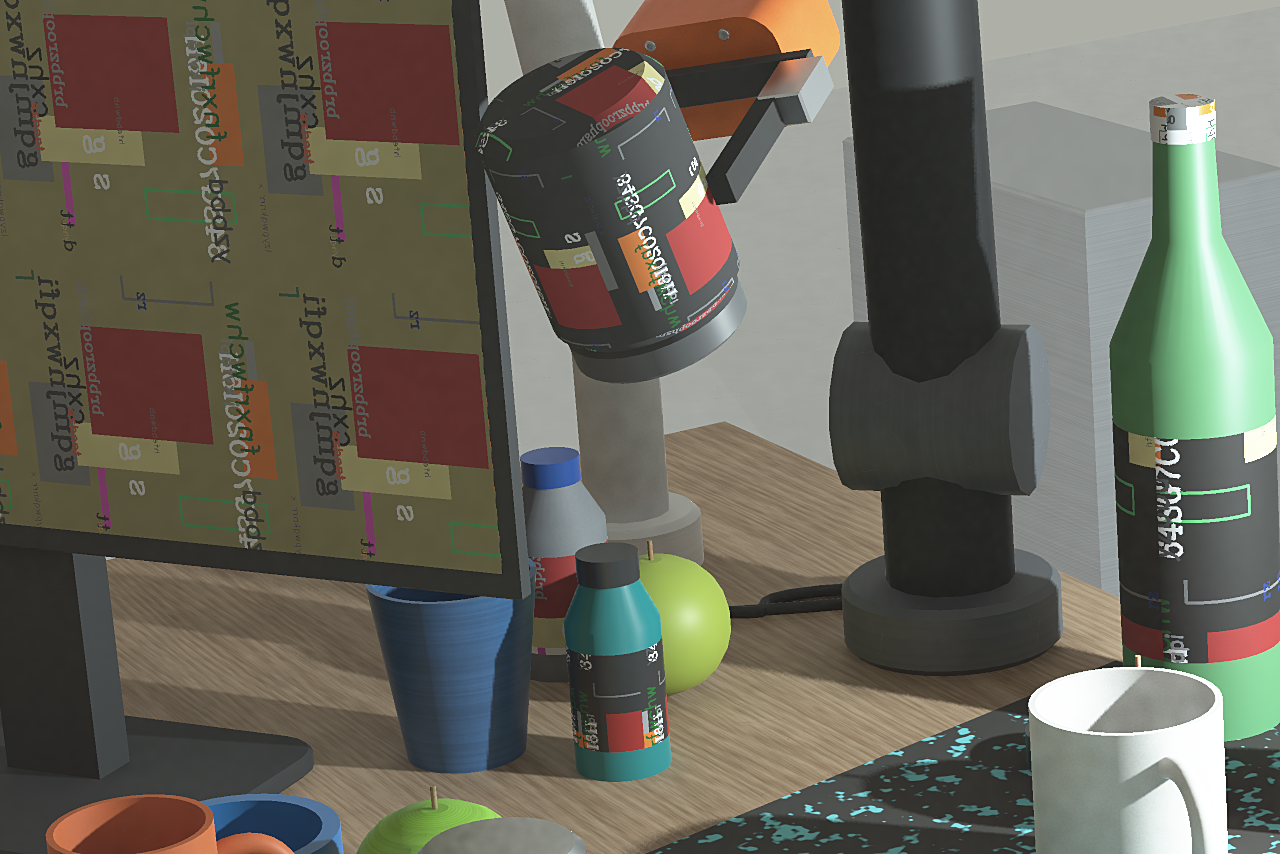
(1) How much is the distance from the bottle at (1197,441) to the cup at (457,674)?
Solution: 0.37 meters
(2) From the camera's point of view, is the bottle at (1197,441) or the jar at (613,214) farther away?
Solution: the bottle
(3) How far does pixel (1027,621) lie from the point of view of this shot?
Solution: 2.01 meters
